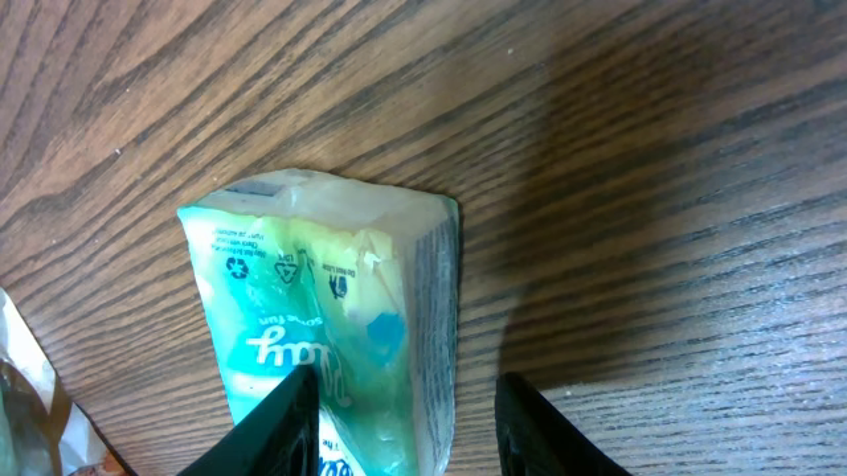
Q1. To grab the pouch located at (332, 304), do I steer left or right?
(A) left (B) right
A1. A

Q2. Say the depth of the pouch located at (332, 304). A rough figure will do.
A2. 3 inches

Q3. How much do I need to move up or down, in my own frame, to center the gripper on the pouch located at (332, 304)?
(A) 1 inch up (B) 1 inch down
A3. A

